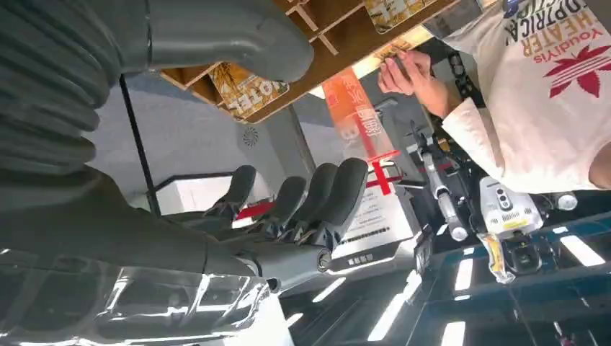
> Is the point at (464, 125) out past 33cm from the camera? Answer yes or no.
Yes.
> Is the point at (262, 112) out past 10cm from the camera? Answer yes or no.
Yes.
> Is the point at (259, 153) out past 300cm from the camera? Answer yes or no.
No.
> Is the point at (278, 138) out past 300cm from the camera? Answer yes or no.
No.
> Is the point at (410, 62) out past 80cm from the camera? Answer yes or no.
No.
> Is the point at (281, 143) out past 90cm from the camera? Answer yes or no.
Yes.
